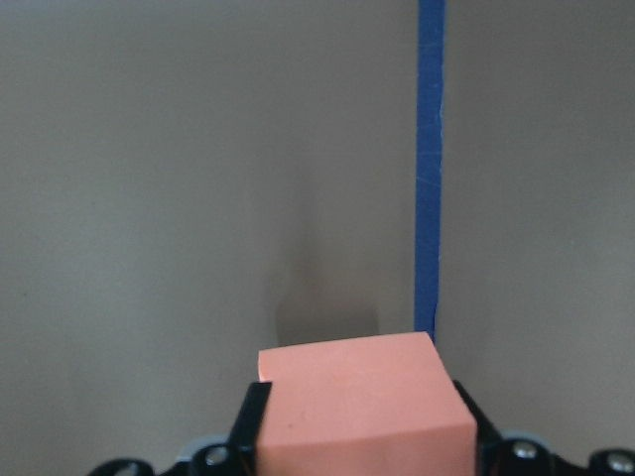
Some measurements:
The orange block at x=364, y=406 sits 1 inch from the gripper's fingertips.
